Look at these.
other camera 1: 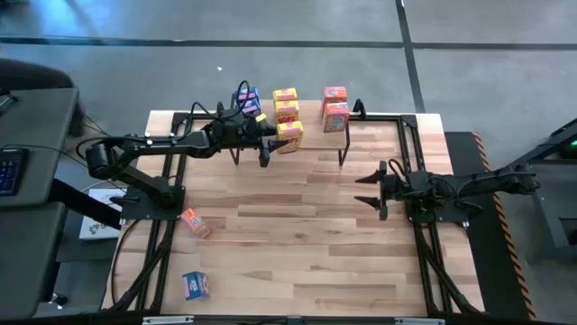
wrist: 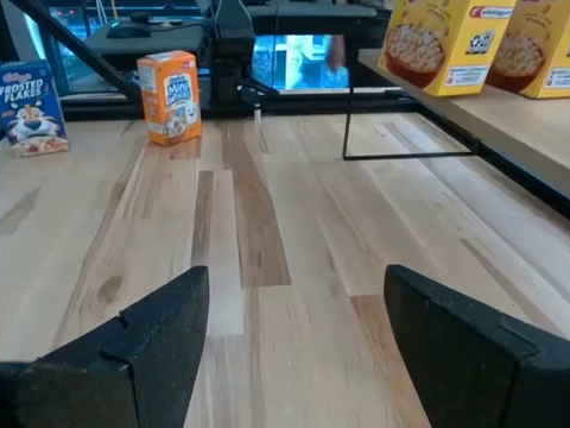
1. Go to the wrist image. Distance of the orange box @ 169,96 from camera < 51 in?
Yes
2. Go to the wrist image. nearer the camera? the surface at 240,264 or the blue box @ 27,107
surface at 240,264
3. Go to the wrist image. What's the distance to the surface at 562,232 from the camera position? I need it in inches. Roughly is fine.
16
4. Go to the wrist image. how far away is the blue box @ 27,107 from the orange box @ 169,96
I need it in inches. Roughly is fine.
8
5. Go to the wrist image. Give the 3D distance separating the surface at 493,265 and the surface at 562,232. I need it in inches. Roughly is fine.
5
